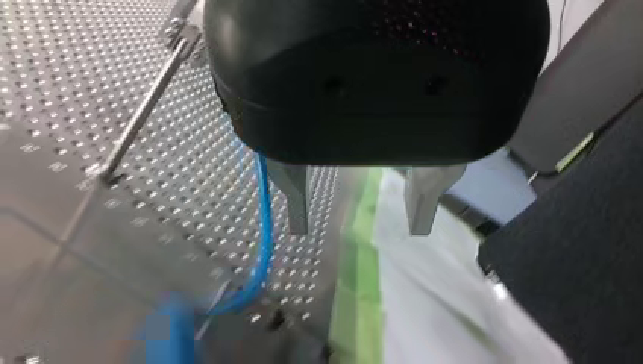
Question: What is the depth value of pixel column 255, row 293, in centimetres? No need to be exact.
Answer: 32cm

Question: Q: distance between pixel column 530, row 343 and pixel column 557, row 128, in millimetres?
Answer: 845mm

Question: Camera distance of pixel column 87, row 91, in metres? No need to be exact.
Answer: 0.38m

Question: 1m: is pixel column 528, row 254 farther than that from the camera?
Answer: No

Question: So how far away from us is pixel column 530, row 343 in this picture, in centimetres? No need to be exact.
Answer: 66cm

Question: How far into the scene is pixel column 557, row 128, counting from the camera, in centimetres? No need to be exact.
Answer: 131cm

